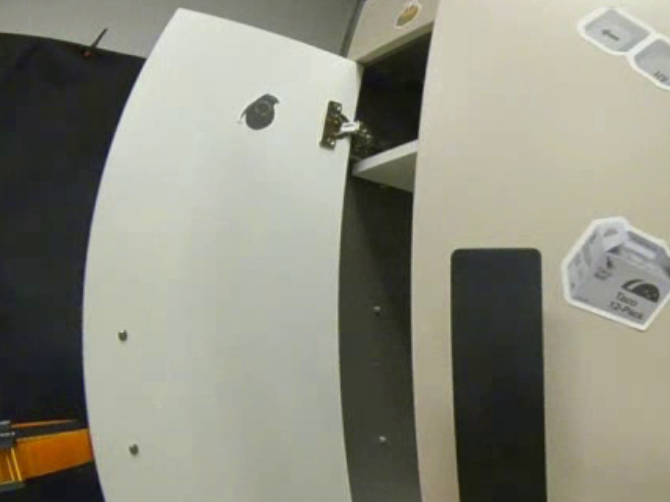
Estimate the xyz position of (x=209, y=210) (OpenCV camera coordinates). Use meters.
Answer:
(-0.115, -0.043, 0.441)

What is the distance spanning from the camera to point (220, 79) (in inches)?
18.11

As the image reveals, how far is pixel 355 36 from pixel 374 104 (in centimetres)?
11.5

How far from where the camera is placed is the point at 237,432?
41.4 cm

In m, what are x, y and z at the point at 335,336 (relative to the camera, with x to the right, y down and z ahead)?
(-0.001, 0.093, 0.489)

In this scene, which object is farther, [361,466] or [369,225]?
[369,225]

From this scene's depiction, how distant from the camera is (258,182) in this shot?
0.47m

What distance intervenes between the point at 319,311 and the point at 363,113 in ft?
0.82

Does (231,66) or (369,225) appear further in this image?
(369,225)

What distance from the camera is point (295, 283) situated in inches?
18.76

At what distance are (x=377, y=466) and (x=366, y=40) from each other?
0.54 metres

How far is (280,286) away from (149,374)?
0.15 m

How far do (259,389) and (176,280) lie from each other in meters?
0.13

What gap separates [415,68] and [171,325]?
1.345 feet

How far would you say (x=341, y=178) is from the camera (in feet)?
1.72

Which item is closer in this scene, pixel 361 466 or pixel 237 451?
pixel 237 451

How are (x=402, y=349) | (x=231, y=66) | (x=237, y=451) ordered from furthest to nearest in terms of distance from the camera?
1. (x=402, y=349)
2. (x=231, y=66)
3. (x=237, y=451)

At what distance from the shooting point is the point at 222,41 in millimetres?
463

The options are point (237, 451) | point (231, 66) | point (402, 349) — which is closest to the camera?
point (237, 451)

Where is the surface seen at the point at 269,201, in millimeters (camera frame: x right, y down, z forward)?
(-65, -53, 476)

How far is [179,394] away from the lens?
0.40 metres

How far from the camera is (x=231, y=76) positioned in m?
0.47

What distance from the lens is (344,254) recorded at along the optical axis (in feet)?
1.71
